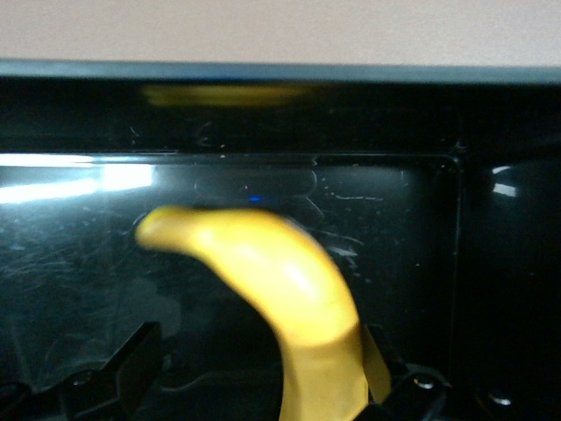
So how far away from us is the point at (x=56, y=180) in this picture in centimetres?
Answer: 16.5 centimeters
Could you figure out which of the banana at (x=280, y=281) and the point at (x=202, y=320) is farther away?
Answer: the point at (x=202, y=320)
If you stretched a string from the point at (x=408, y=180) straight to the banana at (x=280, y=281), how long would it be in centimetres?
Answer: 8.8 centimeters
